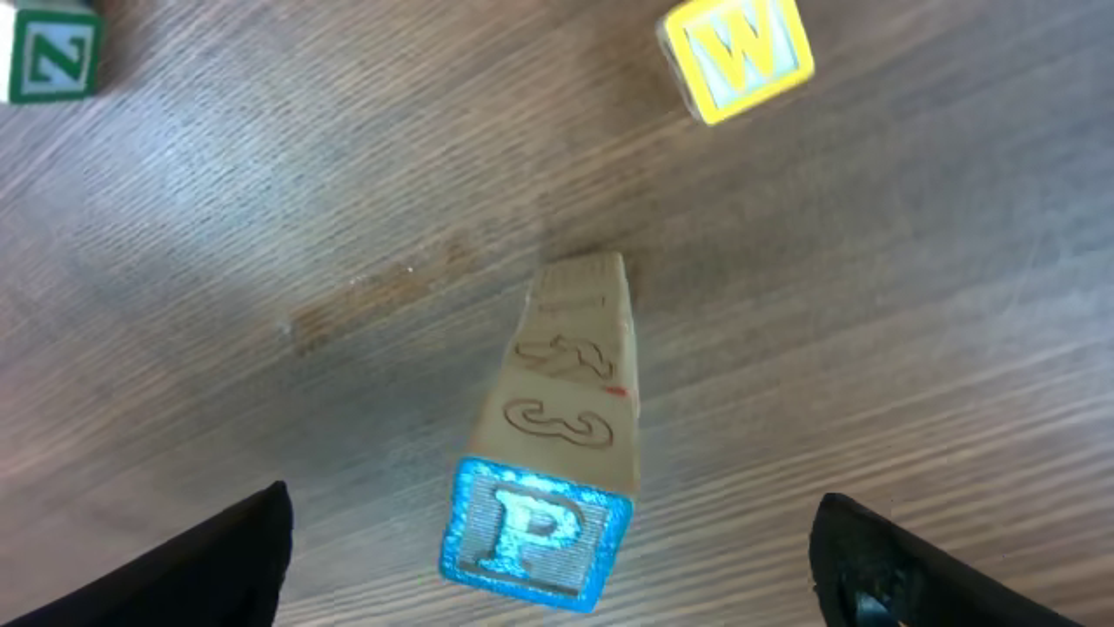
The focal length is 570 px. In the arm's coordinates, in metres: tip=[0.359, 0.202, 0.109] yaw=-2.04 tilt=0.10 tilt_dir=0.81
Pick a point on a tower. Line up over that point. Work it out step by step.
Tower: at (570, 373)
Going straight down, the gripper lands at: (550, 519)
Gap right in the image: about 0.001 m
Gap up in the image: about 0.009 m
Image right, in the arm's axes = (cos(yaw), sin(yaw)) = (cos(-2.04), sin(-2.04)) = (-0.452, -0.892)
Image up, in the arm's axes = (-sin(yaw), cos(yaw)) = (0.892, -0.452)
Move = gap right * image right + gap up * image up = 0.001 * (-0.452, -0.892) + 0.009 * (0.892, -0.452) = (0.008, -0.005) m
New position = tip + move = (0.359, 0.202) + (0.008, -0.005) = (0.367, 0.197) m
Distance to move = sqrt(0.008^2 + (-0.005)^2) = 0.009 m
Lined up before moving (within 0.02 m)? 0.009 < 0.02, so yes
